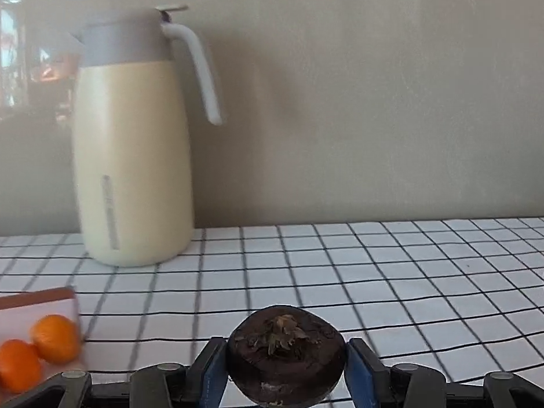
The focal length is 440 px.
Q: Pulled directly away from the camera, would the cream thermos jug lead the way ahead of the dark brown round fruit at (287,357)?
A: yes
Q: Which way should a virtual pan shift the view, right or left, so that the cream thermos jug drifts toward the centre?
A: left
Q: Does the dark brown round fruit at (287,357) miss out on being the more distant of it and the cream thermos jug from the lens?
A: yes
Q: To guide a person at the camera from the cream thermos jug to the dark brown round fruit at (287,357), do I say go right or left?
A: right
